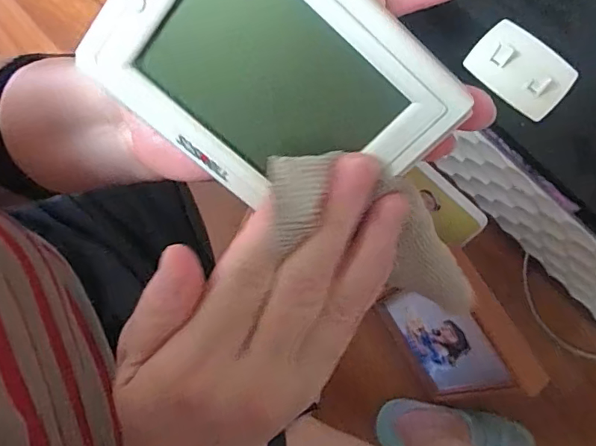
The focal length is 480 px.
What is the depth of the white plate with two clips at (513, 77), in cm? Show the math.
Edges: (480, 39), (560, 102)
True size: about 12.9 cm
Size in the image = sqrt((560 - 480)^2 + (102 - 39)^2) = 102 px
Depth = focal length * true size / size in the image = 480 * 12.9 / 102 = 60.7 cm
